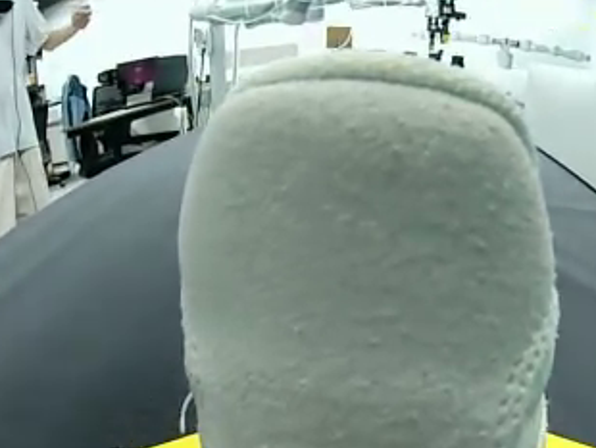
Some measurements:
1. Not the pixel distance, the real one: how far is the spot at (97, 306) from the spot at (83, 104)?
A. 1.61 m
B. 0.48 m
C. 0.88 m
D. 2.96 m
D.
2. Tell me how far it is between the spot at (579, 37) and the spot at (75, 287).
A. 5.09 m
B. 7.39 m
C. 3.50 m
A.
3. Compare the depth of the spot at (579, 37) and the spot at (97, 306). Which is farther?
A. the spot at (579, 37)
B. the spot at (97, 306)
A.
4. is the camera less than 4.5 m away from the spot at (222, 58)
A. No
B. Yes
B.
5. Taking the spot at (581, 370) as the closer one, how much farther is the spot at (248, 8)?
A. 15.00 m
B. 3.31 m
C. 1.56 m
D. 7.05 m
C.
